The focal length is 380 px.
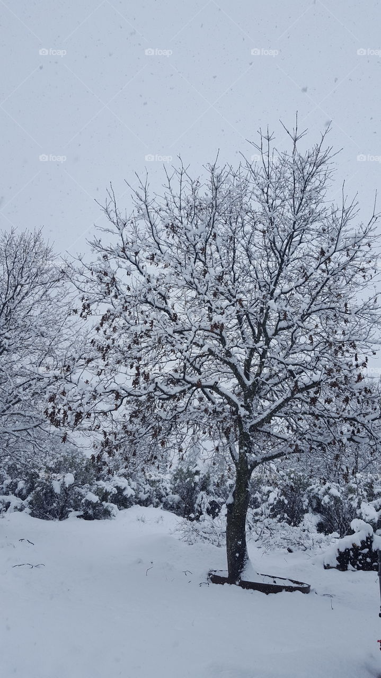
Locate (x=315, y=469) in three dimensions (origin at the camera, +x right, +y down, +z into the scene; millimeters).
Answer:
(3049, 3172, 9258)

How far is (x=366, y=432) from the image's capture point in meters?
7.21

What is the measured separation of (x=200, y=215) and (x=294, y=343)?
3728 mm

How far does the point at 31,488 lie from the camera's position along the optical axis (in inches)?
717

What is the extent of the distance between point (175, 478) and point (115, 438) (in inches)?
548

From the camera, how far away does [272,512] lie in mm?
15719

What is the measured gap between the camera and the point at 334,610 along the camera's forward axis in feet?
21.2

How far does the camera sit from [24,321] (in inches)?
439

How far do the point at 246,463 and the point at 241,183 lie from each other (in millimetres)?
6419

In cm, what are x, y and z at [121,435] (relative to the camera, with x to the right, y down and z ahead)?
(-148, 207, 816)

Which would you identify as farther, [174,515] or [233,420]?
[174,515]

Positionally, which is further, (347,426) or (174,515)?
(174,515)

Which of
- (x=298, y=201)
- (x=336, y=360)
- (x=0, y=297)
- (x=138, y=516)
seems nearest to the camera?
(x=336, y=360)

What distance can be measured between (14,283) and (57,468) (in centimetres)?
1257

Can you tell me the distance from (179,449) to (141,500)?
13.4 metres

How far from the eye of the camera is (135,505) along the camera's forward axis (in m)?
19.5

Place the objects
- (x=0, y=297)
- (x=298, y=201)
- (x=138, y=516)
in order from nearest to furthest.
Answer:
(x=298, y=201), (x=0, y=297), (x=138, y=516)

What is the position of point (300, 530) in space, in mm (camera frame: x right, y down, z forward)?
(3839, 6672, 13227)

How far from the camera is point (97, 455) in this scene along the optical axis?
24.3 ft

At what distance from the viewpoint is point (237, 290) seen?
8031 mm

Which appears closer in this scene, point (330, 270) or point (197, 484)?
point (330, 270)

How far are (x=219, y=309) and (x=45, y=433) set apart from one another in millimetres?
8245

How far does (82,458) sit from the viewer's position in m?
23.8
